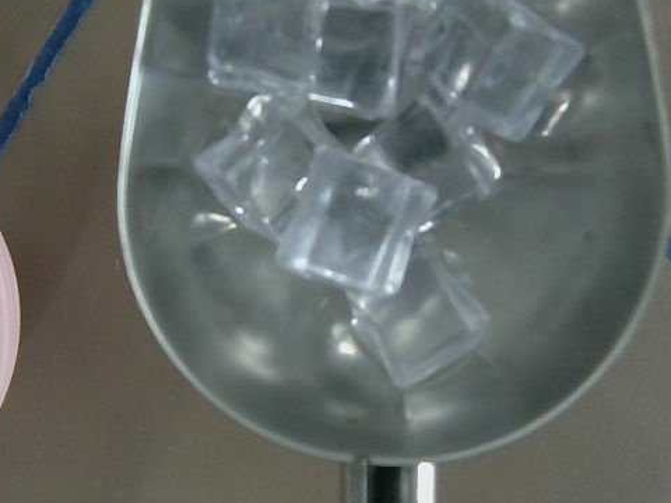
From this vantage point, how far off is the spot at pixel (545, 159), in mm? 142 mm
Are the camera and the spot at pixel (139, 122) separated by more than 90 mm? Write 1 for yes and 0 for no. 1
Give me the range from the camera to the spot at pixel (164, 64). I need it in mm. 129 mm
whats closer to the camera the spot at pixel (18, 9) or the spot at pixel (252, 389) the spot at pixel (252, 389)
